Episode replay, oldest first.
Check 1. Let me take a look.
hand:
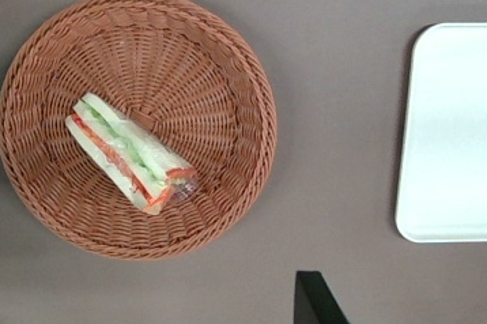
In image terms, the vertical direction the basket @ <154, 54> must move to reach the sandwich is down.
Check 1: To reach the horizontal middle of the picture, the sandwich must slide right.
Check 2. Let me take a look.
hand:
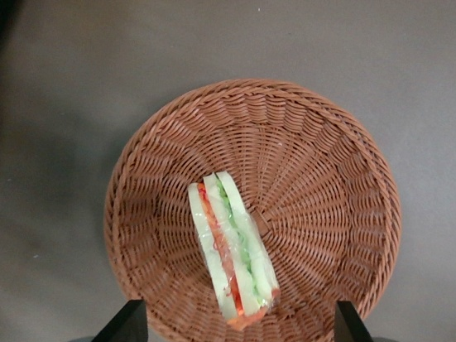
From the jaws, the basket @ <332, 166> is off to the right as seen in the photo.
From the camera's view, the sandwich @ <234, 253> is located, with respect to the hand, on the left.
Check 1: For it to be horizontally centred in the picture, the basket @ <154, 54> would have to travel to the right.
